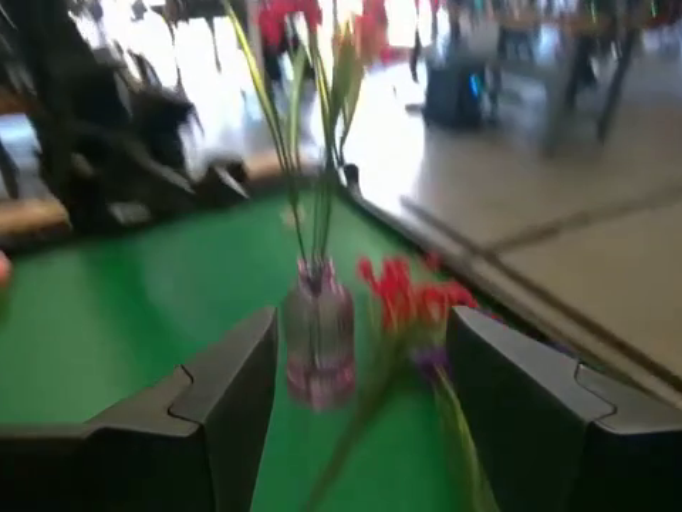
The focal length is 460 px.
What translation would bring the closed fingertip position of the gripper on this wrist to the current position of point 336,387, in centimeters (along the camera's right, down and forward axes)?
(-1.3, 9.1, 27.1)

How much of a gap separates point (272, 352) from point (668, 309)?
2.074 meters

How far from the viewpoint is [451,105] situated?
11.077 feet

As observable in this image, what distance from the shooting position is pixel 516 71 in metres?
3.179

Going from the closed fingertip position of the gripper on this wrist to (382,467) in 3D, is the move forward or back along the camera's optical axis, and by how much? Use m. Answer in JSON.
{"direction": "forward", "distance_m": 0.228}

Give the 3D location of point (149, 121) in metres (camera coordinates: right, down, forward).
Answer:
(-0.177, -0.124, 0.418)

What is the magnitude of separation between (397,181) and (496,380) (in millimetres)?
2600

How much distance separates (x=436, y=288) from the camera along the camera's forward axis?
510mm

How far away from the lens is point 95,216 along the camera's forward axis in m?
0.634

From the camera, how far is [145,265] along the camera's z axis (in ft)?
1.772

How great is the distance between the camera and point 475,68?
10.757 feet

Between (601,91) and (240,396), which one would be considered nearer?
(240,396)

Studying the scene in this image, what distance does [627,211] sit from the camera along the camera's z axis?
2.360 meters

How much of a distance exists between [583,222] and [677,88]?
9.077ft

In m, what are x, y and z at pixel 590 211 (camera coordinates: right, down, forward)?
(1.272, -0.229, 2.357)

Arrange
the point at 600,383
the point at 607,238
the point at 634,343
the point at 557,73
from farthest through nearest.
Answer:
1. the point at 557,73
2. the point at 607,238
3. the point at 634,343
4. the point at 600,383

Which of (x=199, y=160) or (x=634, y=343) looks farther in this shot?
(x=634, y=343)

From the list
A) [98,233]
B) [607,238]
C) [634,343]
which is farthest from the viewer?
[607,238]

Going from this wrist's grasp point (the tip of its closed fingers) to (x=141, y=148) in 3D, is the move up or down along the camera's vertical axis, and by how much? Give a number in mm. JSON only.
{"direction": "up", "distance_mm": 107}

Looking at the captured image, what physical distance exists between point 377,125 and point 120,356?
3.192 m

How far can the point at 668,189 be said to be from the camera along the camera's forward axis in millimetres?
2553

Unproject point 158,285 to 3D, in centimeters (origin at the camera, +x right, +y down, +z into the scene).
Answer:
(-20.5, 3.3, 51.0)

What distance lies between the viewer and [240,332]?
8.8 cm

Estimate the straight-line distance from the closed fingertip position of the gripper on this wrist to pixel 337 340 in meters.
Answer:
0.249

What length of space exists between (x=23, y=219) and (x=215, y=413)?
0.690m

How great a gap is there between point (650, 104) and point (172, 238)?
14.409 feet
